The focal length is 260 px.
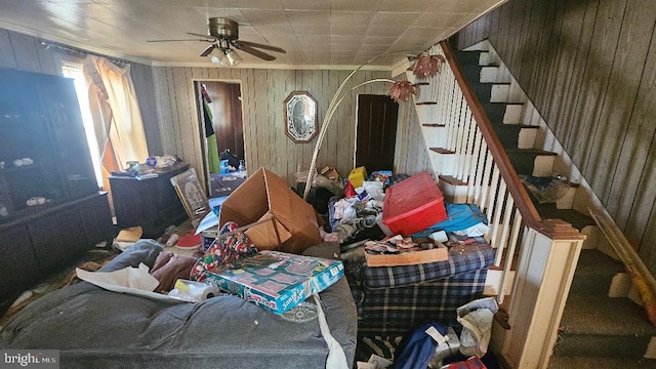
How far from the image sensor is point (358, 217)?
235 centimetres

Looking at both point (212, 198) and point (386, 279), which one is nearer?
point (386, 279)

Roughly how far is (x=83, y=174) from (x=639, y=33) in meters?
4.57

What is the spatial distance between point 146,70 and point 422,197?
4.10 metres

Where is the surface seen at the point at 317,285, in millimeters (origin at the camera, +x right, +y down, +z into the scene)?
(-47, 437, 1146)

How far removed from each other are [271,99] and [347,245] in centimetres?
287

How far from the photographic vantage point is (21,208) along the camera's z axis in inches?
85.4

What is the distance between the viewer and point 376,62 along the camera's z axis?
3.63m

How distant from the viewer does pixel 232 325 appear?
0.96 meters

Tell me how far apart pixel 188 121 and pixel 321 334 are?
13.1 ft

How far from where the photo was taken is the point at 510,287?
1.71 metres

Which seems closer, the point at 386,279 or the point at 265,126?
the point at 386,279

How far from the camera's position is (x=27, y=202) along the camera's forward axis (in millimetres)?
2242

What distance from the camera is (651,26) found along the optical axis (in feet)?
5.02

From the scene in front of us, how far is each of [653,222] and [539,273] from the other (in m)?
0.86

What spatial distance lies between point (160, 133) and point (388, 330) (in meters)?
4.11

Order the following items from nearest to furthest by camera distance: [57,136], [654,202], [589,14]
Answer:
1. [654,202]
2. [589,14]
3. [57,136]

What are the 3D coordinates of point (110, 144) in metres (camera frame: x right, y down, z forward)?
(-2.63, -0.49, 3.19)

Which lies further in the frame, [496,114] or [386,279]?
[496,114]

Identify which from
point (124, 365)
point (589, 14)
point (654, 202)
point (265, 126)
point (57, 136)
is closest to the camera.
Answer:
point (124, 365)

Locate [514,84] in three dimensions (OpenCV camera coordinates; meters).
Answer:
(1.86, -1.00, 2.64)

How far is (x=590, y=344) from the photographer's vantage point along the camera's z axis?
1.47 meters

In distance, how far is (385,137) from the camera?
3.97 metres
